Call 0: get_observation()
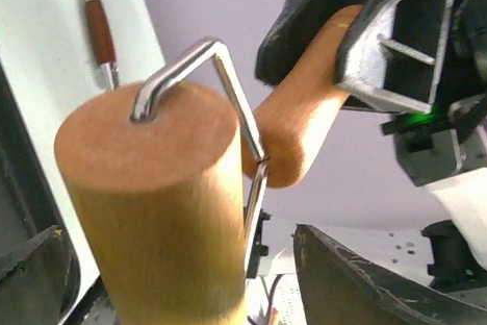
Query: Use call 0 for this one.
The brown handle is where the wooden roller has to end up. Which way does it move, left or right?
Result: right
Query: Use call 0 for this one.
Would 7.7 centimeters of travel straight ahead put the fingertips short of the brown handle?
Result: no
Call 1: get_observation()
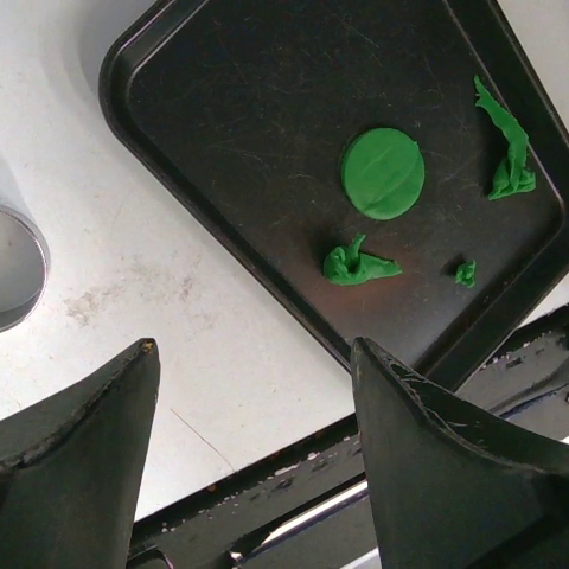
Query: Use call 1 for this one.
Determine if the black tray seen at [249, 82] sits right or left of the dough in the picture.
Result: left
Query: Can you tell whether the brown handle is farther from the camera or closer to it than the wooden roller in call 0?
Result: farther
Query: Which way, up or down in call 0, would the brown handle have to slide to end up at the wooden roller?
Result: down
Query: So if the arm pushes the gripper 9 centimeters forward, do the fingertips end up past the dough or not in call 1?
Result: no
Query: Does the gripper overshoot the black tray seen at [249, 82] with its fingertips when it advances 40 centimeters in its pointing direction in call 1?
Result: yes
